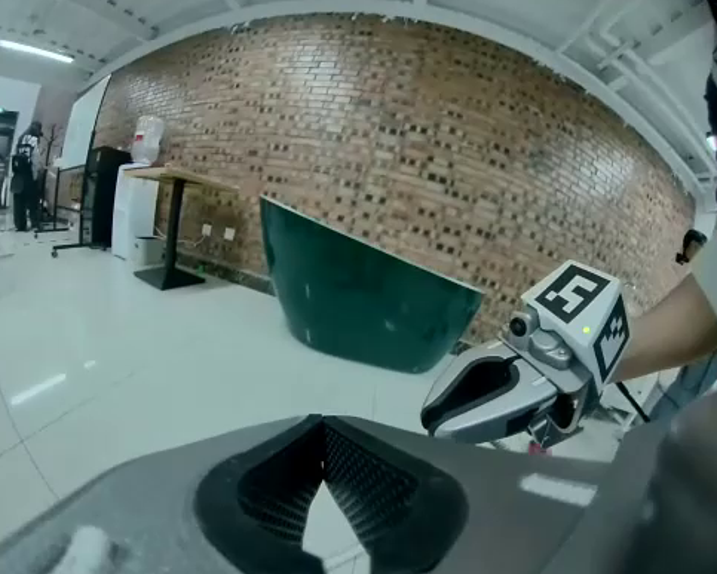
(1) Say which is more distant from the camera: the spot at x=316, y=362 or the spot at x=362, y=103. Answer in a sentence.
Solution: It's the spot at x=362, y=103.
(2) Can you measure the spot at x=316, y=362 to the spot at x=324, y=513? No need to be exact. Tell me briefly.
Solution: Roughly 64 cm.
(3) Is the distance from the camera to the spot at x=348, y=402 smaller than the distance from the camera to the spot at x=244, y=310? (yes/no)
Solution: yes
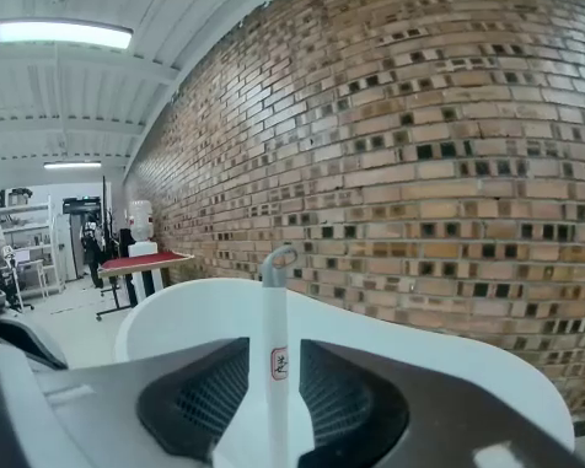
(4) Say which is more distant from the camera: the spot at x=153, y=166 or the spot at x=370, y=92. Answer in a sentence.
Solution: It's the spot at x=153, y=166.
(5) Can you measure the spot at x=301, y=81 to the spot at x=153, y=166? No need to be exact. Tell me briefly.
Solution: Roughly 220 cm.
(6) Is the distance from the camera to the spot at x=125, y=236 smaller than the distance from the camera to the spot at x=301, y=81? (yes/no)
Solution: no
